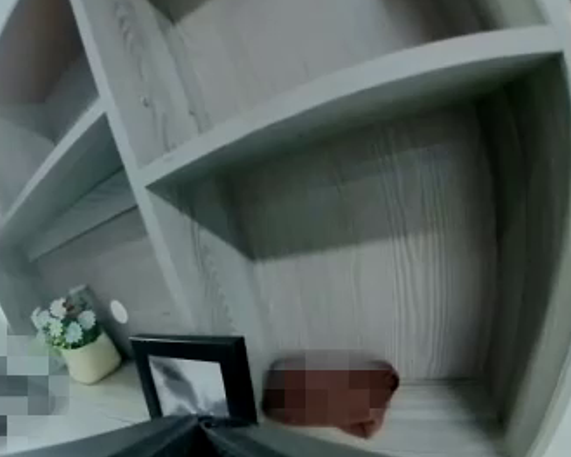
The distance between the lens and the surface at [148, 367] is 0.184 meters.
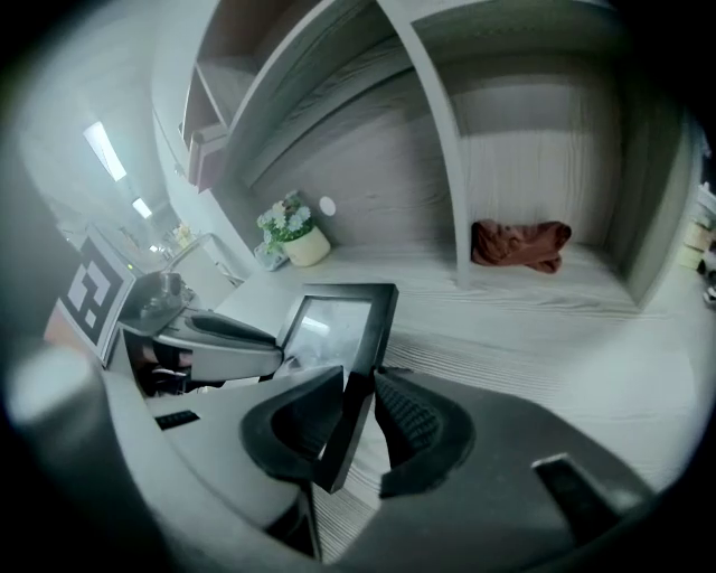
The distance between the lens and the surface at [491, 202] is 0.205 meters.
